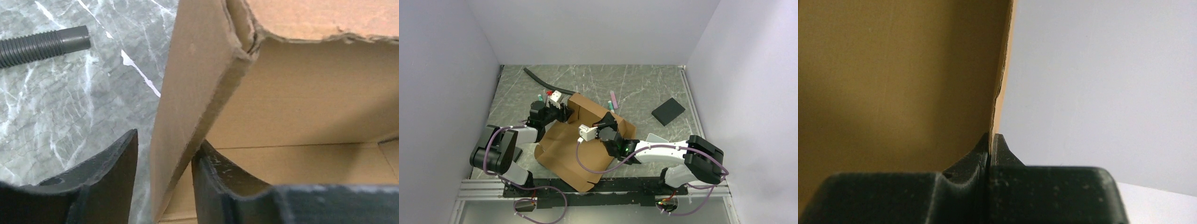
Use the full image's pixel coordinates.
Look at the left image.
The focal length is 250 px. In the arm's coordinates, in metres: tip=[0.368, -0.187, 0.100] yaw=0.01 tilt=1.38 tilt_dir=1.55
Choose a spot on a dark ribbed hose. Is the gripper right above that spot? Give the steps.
Dark ribbed hose: at (4, 54)
Spot straight below the gripper: (164, 135)
Offset right in the image ≈ -0.141 m
Offset up in the image ≈ 0.090 m
Image right, in the arm's axes = (cos(yaw), sin(yaw)) = (cos(0.01), sin(0.01)) = (1.000, 0.010)
Image up, in the arm's axes = (-sin(yaw), cos(yaw)) = (-0.010, 1.000)
Move = offset right × image right + offset up × image up = -0.141 × (1.000, 0.010) + 0.090 × (-0.010, 1.000) = (-0.142, 0.089) m
Target = tip + move = (0.368, -0.187) + (-0.142, 0.089) = (0.226, -0.098) m
Distance to move = √((-0.142)² + 0.089²) = 0.168 m
Lined up (within 0.02 m)? 0.168 ≥ 0.02, so no
